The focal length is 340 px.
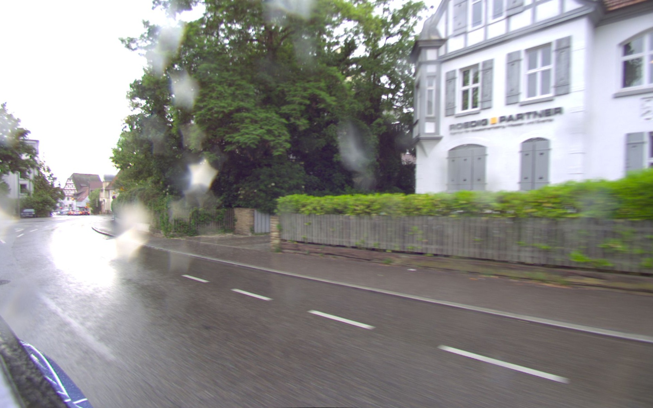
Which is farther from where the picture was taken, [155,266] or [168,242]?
[155,266]

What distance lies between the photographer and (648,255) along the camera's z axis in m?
5.06

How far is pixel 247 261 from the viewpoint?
16115 millimetres

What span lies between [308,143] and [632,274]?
16.7 meters

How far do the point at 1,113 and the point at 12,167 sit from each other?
20.6 ft

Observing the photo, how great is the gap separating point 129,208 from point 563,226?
875 inches

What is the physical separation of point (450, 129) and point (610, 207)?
10.8 meters

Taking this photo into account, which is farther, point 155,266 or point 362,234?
point 155,266

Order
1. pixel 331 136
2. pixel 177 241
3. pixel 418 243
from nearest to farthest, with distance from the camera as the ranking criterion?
pixel 418 243 < pixel 177 241 < pixel 331 136

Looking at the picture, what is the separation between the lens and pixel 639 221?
5.13m

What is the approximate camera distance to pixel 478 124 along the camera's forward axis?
1460cm

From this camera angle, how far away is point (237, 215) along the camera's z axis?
1681 cm

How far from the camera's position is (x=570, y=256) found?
5696mm

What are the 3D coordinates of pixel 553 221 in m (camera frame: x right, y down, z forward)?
(4.03, 0.31, 5.87)

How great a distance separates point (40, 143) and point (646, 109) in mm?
92557

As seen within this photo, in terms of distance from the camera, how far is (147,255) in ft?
59.0

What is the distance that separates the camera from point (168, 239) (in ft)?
50.5

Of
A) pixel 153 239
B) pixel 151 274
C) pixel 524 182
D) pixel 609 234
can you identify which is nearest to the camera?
pixel 609 234

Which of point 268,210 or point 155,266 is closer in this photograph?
point 268,210

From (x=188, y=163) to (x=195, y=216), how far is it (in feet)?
9.32

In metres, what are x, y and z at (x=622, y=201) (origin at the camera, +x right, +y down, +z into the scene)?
(4.68, -0.03, 5.27)

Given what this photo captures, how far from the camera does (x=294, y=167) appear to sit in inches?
641

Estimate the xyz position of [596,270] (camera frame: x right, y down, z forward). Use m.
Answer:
(4.43, 1.07, 5.48)
